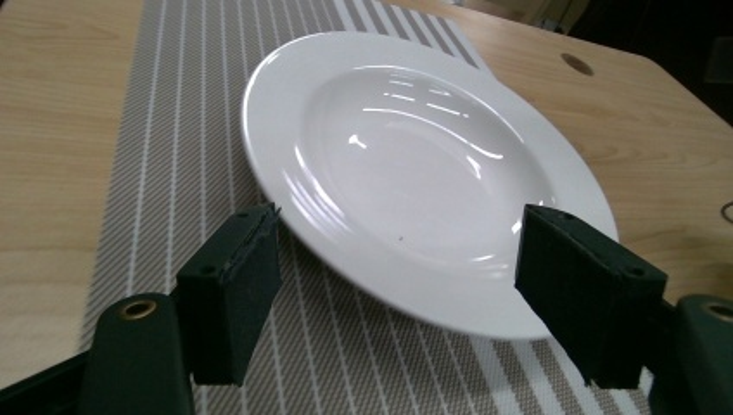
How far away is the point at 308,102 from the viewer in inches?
7.76

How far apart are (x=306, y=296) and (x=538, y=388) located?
114mm

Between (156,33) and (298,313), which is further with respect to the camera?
(156,33)

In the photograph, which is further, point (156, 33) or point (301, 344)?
point (156, 33)

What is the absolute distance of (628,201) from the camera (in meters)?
0.305

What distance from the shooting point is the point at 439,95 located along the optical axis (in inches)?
10.22

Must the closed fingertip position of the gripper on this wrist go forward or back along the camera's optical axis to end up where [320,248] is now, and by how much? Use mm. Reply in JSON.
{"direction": "forward", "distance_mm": 22}

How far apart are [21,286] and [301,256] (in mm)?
99

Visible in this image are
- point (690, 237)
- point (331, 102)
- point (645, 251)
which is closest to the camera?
point (331, 102)

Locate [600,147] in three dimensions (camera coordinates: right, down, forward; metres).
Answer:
(0.220, -0.056, 0.350)

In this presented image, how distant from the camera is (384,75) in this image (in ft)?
0.804

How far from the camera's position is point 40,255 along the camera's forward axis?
13.6 cm

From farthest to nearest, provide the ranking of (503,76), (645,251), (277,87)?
(503,76)
(645,251)
(277,87)

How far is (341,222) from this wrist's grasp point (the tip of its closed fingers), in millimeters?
46

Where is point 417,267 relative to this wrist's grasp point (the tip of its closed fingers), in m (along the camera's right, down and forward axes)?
(0.011, 0.017, 0.040)

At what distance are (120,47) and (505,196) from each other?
0.245 metres

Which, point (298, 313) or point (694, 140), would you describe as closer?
point (298, 313)

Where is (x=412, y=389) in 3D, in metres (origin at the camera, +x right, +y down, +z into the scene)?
(0.018, 0.074, 0.151)

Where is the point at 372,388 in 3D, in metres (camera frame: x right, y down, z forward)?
(0.002, 0.071, 0.146)

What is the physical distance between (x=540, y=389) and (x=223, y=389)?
0.448ft

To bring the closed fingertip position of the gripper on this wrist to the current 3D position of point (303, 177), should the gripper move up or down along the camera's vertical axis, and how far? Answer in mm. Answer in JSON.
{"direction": "up", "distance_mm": 21}

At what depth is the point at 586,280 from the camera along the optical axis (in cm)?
6.4

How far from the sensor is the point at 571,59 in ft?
1.574

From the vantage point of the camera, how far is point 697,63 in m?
1.085

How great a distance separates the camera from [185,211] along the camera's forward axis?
0.166 meters

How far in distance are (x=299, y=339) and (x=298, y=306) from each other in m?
0.014

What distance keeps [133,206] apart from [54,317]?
5.0cm
